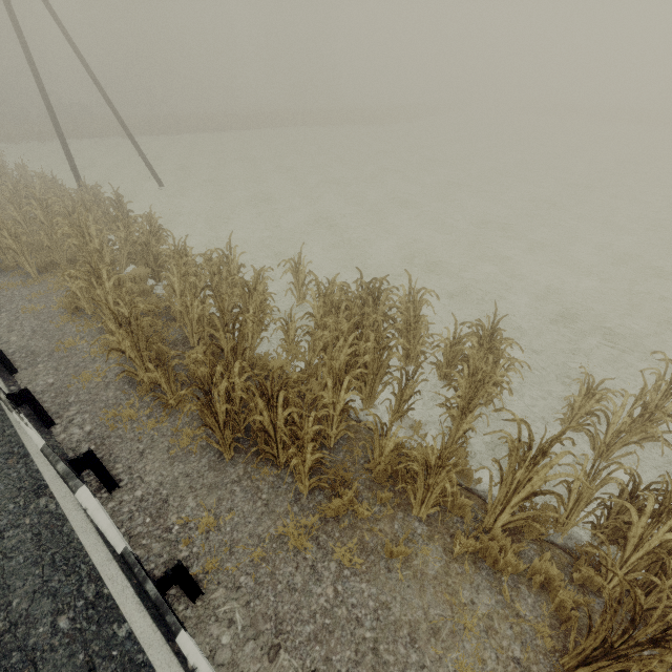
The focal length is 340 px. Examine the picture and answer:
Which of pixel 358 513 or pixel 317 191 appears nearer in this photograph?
pixel 358 513

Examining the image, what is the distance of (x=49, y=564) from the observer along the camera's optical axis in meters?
3.88

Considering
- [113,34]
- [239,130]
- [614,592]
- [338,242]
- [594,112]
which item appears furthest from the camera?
[594,112]

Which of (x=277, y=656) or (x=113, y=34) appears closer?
(x=277, y=656)

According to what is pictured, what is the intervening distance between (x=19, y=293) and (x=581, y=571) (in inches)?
522

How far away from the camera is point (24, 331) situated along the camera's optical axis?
7.79 metres

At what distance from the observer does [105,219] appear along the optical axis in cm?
1138

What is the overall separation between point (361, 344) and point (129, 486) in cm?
406

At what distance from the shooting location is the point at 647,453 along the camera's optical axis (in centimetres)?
585

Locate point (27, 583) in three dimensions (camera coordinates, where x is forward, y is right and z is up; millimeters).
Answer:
(3727, -3418, -2743)

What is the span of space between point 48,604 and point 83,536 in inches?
27.2

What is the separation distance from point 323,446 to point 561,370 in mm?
5797

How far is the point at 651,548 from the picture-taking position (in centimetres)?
349

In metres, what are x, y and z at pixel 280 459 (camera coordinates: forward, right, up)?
(4.93, -0.81, -1.81)

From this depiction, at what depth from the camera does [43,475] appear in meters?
4.79

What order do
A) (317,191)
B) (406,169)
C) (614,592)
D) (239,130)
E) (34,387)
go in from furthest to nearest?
1. (239,130)
2. (406,169)
3. (317,191)
4. (34,387)
5. (614,592)

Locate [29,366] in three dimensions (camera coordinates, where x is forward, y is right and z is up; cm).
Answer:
(679, -619, -63)

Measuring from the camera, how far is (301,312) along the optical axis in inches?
370

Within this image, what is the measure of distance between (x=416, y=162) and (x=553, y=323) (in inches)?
889

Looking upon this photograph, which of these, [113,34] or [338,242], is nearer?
[338,242]
